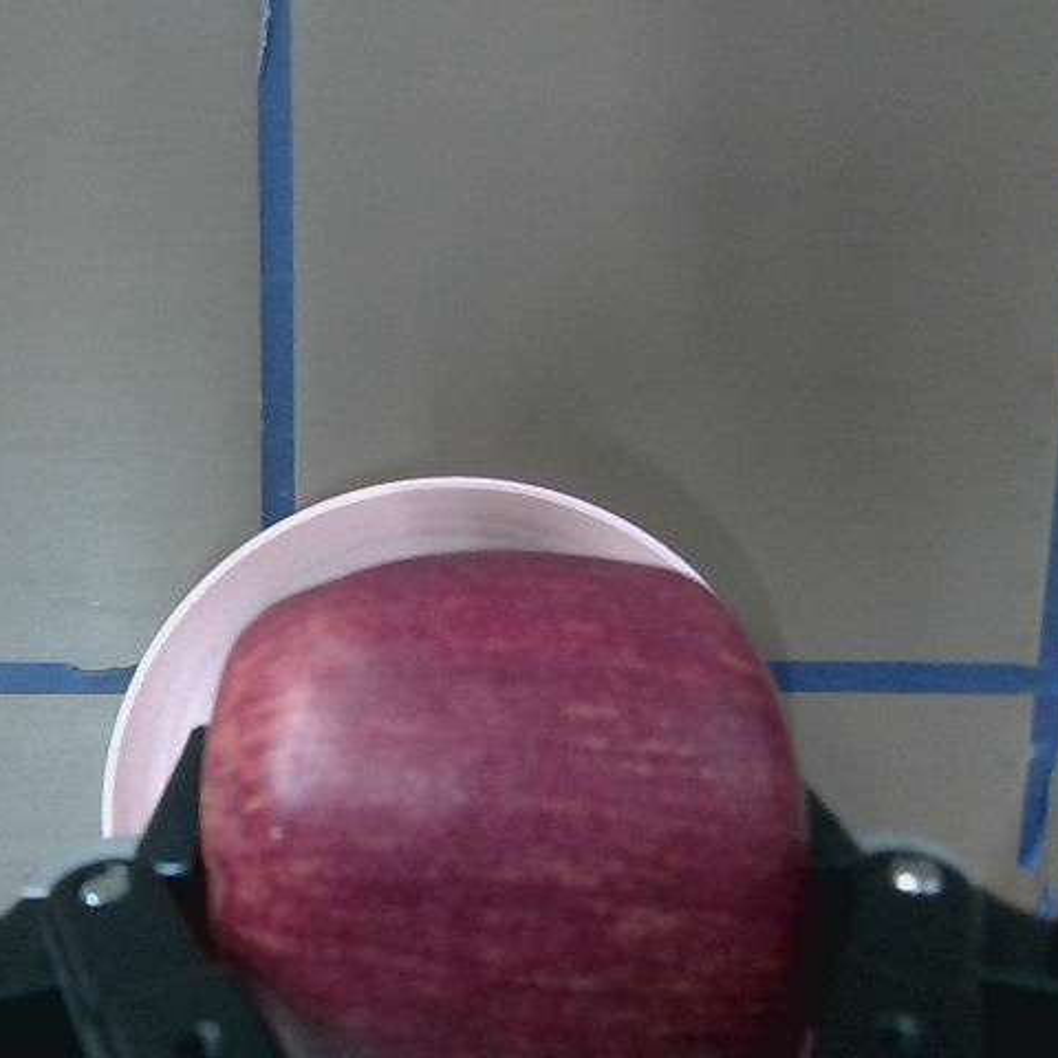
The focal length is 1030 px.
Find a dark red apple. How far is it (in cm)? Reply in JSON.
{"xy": [501, 792], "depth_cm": 10.6}
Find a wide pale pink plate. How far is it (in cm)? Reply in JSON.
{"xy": [428, 516], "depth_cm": 28.8}
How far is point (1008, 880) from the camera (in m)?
0.327
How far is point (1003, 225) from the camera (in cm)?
30.1
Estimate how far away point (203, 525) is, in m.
0.310
